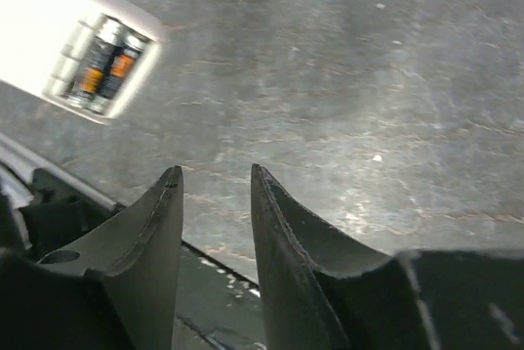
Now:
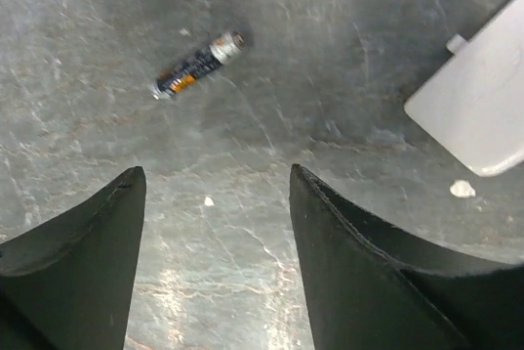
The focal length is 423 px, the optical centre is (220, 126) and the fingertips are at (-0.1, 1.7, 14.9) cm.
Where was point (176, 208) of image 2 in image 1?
[349, 160]
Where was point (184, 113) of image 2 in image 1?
[379, 94]
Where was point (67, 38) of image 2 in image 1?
[309, 35]
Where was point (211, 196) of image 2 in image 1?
[381, 153]
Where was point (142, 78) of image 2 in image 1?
[356, 67]
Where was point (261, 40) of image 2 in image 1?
[450, 54]
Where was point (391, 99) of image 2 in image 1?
out of view
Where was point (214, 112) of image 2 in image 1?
[402, 95]
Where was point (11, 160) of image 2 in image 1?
[225, 112]
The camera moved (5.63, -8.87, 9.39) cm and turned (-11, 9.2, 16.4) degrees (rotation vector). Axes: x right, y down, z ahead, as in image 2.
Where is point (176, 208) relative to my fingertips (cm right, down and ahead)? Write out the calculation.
Match in image 1: (349, 160)
Lens distortion: small
With the camera's turn undone = (349, 160) rotated by (11, -9.2, -16.4) degrees = (272, 52)
Disparity in y = 52 - 208 = -156 px
Pixels from centre = 52 - 126 = -74 px
Depth = (focal length * move down - pixels from centre * move ahead) / disparity = (423 * (-8.87) - (-74) * 9.39) / (-156) = (-3752.01 - (-694.86)) / (-156) = -3057.15 / (-156) = 19.6 cm
Right of the camera = (x - centre x) * depth / focal length = (176 - 220) * 19.6 / 423 = -2.0 cm
Down from the camera = (y - centre y) * depth / focal length = (208 - 126) * 19.6 / 423 = 3.8 cm
From the fingertips = (right, down, depth) - fingertips = (-2.0, 3.8, 19.6) - (-0.1, 1.7, 14.9) = (-1.9, 2.1, 4.7) cm
Between the fingers? no
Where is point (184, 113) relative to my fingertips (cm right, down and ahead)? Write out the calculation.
Match in image 1: (379, 94)
Lens distortion: small
With the camera's turn undone = (379, 94) rotated by (11, -9.2, -16.4) degrees = (284, -20)
Disparity in y = -20 - 113 = -133 px
Pixels from centre = -20 - 126 = -146 px
Depth = (focal length * move down - pixels from centre * move ahead) / disparity = (423 * (-8.87) - (-146) * 9.39) / (-133) = (-3752.01 - (-1370.94)) / (-133) = -2381.07 / (-133) = 17.9 cm
Right of the camera = (x - centre x) * depth / focal length = (184 - 220) * 17.9 / 423 = -1.5 cm
Down from the camera = (y - centre y) * depth / focal length = (113 - 126) * 17.9 / 423 = -0.6 cm
From the fingertips = (right, down, depth) - fingertips = (-1.5, -0.6, 17.9) - (-0.1, 1.7, 14.9) = (-1.4, -2.3, 3.0) cm
Between the fingers? no
